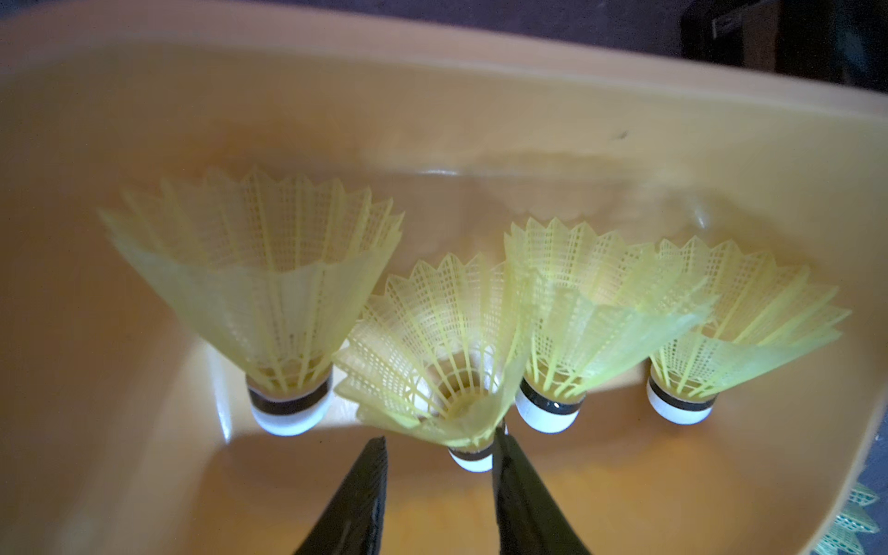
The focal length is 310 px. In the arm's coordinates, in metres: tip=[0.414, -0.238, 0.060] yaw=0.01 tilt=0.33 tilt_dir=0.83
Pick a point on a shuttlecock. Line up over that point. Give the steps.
Shuttlecock: at (775, 317)
Spot straight below the gripper: (418, 378)
Offset right in the image ≈ 0.134 m
Offset up in the image ≈ 0.029 m
Image right, in the arm's axes = (cos(yaw), sin(yaw)) = (cos(0.01), sin(0.01)) = (1.000, 0.010)
Image up, in the arm's axes = (-sin(yaw), cos(yaw)) = (-0.010, 1.000)
Move = offset right × image right + offset up × image up = 0.134 × (1.000, 0.010) + 0.029 × (-0.010, 1.000) = (0.134, 0.030) m
New position = tip + move = (0.414, -0.238) + (0.134, 0.030) = (0.548, -0.208) m
Distance to move = √(0.134² + 0.030²) = 0.137 m
Lined up to begin with (within 0.02 m)? 0.137 ≥ 0.02, so no
